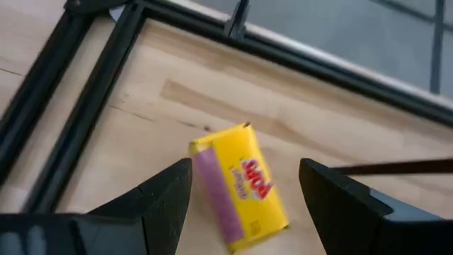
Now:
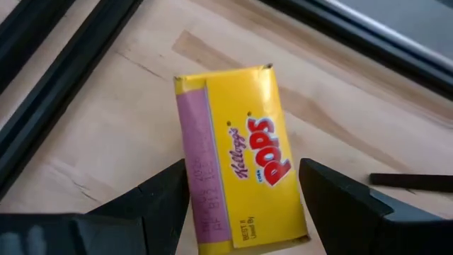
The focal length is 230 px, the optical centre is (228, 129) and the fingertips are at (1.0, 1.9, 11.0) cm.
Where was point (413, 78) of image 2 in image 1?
[351, 90]
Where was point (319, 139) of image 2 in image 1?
[289, 150]
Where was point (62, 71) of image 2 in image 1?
[73, 135]
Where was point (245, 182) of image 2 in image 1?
[247, 201]
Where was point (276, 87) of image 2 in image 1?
[256, 138]
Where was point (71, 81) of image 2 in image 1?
[81, 139]
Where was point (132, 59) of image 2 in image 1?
[127, 110]
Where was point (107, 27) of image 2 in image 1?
[102, 88]
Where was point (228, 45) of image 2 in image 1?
[205, 86]
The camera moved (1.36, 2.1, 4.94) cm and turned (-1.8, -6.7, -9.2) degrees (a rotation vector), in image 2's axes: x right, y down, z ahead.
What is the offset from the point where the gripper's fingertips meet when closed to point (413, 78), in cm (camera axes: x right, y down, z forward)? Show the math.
Same point in image 1: (351, 90)
Lens distortion: small
With the camera's turn undone = (351, 90) rotated by (1.8, 6.7, 9.2) degrees = (395, 103)
Disparity in y = 103 - 78 = 25 px
Pixels from centre = 103 - 129 = -26 px
Depth = (focal length * move down - pixels from centre * move ahead) / disparity = (230 * 2.1 - (-26) * 4.94) / 25 = (483 - (-128.44)) / 25 = 611.44 / 25 = 24.5 cm
Right of the camera ≈ 20.1 cm
Down from the camera ≈ -5.5 cm
Offset = (right, down, depth) - fingertips = (20.1, -5.5, 24.5) - (1.0, 1.9, 11.0) = (19.1, -7.4, 13.5) cm
Between the fingers? no
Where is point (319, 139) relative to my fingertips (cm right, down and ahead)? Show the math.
Same point in image 1: (289, 150)
Lens distortion: small
With the camera's turn undone = (289, 150) rotated by (1.8, 6.7, 9.2) degrees = (315, 155)
Disparity in y = 155 - 139 = 16 px
Pixels from centre = 155 - 129 = 26 px
Depth = (focal length * move down - pixels from centre * move ahead) / disparity = (230 * 2.1 - 26 * 4.94) / 16 = (483 - 128.44) / 16 = 354.56 / 16 = 22.2 cm
Right of the camera = (x - centre x) * depth / focal length = (319 - 228) * 22.2 / 230 = 8.8 cm
Down from the camera = (y - centre y) * depth / focal length = (139 - 129) * 22.2 / 230 = 1.0 cm
Offset = (right, down, depth) - fingertips = (8.8, 1.0, 22.2) - (1.0, 1.9, 11.0) = (7.8, -0.9, 11.2) cm
Between the fingers? no
